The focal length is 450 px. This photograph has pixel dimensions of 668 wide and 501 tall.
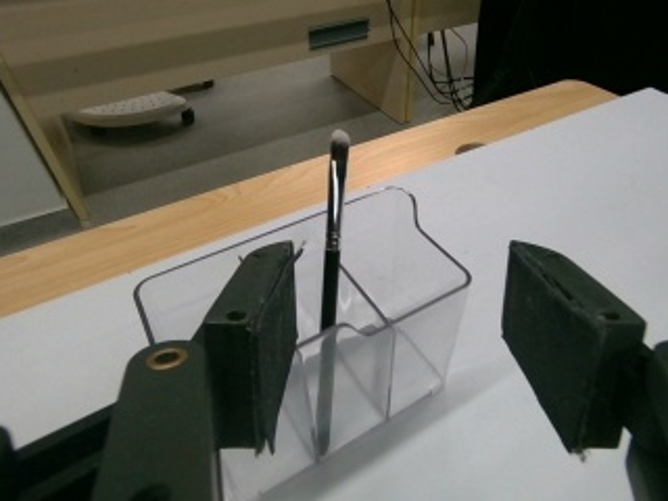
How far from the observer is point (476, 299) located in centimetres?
29.7

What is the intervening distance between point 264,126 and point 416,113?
614 mm

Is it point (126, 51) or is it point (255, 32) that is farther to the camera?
point (255, 32)

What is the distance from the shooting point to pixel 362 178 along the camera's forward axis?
438 mm

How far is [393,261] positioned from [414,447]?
0.095 m

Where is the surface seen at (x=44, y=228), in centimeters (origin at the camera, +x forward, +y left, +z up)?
(132.6, 82.6, 6.3)

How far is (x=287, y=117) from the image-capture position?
1824 mm

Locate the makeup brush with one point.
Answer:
[332, 236]

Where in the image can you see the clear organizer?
[412,272]

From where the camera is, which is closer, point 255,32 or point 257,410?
point 257,410

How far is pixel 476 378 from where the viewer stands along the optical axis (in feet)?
0.833

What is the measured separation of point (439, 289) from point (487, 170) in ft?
0.757

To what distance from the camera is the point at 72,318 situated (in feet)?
0.982

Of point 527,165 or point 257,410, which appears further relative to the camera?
point 527,165

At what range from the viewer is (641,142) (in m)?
0.434

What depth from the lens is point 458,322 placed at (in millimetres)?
212

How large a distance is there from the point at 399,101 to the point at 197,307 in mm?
1676

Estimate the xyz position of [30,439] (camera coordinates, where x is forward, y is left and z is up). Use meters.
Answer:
(0.241, 0.158, -0.098)

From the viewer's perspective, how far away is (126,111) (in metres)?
1.647
